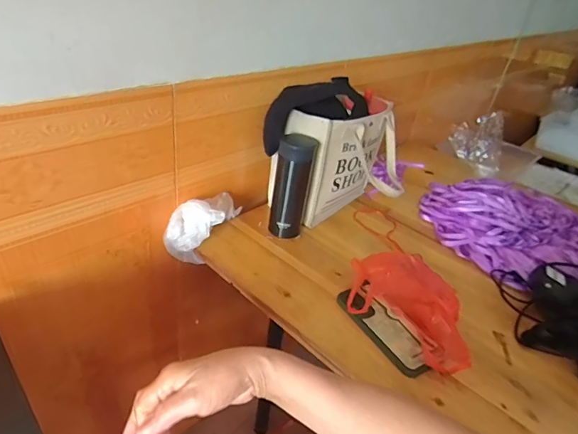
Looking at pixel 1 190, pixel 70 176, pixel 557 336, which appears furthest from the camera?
pixel 557 336

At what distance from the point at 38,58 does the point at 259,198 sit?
1.622 ft

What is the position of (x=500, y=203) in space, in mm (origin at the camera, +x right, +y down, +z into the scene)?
(432, -29, 850)

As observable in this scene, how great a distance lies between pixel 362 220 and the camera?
87.2 centimetres

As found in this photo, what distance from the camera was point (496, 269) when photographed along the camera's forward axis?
0.768m

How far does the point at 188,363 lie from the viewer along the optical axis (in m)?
0.381

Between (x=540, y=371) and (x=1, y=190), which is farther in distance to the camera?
(x=540, y=371)

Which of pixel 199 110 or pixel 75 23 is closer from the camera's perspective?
pixel 75 23

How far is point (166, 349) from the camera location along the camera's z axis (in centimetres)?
90.8

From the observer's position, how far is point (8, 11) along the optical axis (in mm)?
448

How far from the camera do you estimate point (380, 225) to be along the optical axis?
864 mm

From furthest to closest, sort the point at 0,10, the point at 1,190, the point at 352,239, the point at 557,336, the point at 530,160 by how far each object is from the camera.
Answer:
the point at 530,160 → the point at 352,239 → the point at 557,336 → the point at 1,190 → the point at 0,10

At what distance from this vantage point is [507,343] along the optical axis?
2.060 ft

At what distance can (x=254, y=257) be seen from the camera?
2.340ft

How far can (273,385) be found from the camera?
37.8 centimetres

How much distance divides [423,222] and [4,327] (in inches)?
31.66

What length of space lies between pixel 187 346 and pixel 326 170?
21.18 inches

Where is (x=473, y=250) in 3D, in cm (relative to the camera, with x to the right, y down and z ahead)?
(35.5, 6.5, 79.9)

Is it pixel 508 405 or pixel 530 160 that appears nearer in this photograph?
pixel 508 405

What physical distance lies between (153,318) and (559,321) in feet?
2.396

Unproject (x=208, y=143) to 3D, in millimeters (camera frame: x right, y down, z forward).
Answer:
(-146, -133, 716)

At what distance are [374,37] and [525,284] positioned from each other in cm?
81.4

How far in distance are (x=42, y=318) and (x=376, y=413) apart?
1.785ft
